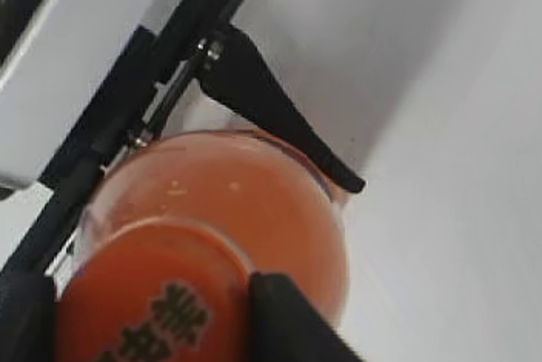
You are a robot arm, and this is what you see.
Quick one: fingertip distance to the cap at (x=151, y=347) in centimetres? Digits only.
0.8
